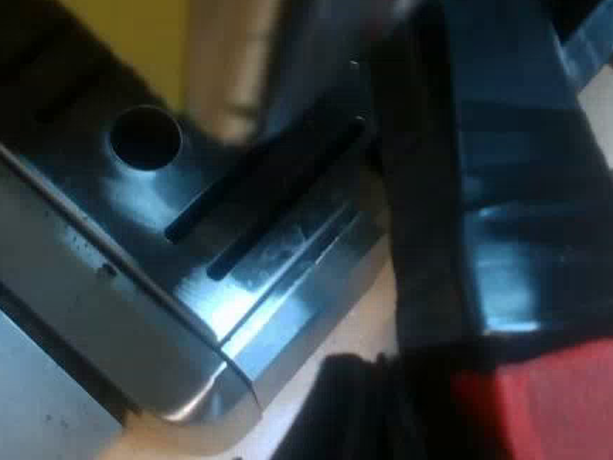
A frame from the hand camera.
Estimate the real-world distance between point [279, 455] and point [581, 329]. (in cm) -> ~3.6 cm
Point [152, 163] farther than point [581, 329] by? (in cm) -> Depth difference is 14.5 cm.
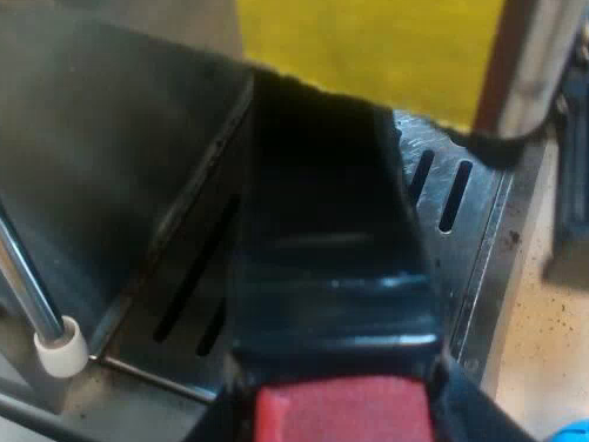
Estimate the real-world distance between the chrome column located at [12, 258] and the slotted drip tray located at [475, 222]. (in cm) -> ~16.8 cm
Point [571, 421] farther than point [105, 295] by? (in cm) -> Depth difference is 3.7 cm.
